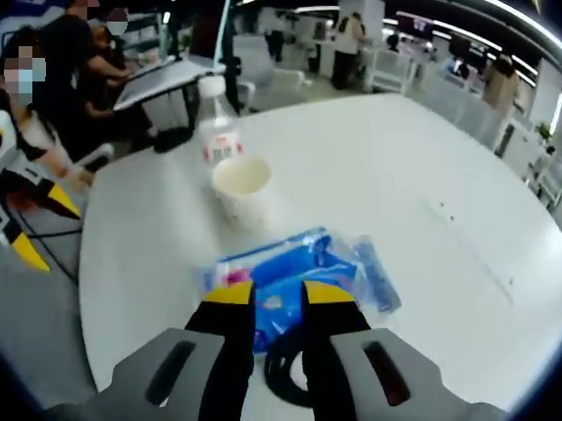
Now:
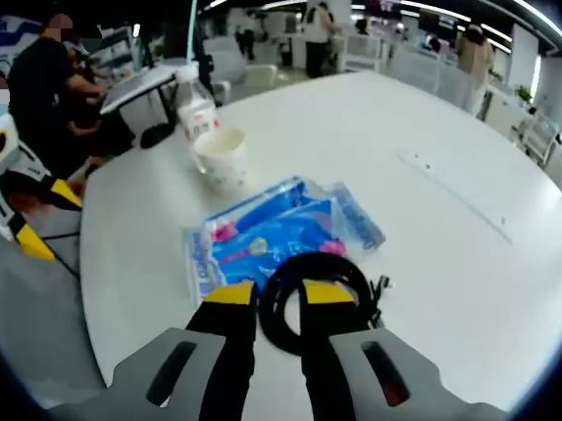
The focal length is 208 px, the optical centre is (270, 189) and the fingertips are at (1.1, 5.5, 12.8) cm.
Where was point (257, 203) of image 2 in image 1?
[277, 251]
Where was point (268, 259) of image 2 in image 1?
[282, 315]
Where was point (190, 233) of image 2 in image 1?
[201, 273]
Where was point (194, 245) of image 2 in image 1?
[204, 287]
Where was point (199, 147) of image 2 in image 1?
[219, 179]
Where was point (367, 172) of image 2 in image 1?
[392, 220]
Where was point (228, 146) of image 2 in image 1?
[251, 186]
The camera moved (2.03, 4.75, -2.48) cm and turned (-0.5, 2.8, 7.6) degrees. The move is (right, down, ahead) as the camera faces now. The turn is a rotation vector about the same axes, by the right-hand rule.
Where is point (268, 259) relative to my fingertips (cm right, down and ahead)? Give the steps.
In image 1: (282, 315)
Lens distortion: too large to triangulate
Depth ≈ 19.9 cm
Right of the camera ≈ -0.3 cm
Down from the camera ≈ 6.9 cm
Offset = (right, down, depth) - fingertips = (-0.3, 6.9, 19.9) - (1.1, 5.5, 12.8) = (-1.4, 1.4, 7.1) cm
Between the fingers? no
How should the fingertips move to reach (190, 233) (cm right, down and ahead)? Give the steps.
In image 1: (201, 273)
Lens distortion: too large to triangulate
Depth ≈ 22.3 cm
Right of the camera ≈ -9.2 cm
Down from the camera ≈ 5.0 cm
Offset = (right, down, depth) - fingertips = (-9.2, 5.0, 22.3) - (1.1, 5.5, 12.8) = (-10.3, -0.5, 9.5) cm
Between the fingers? no
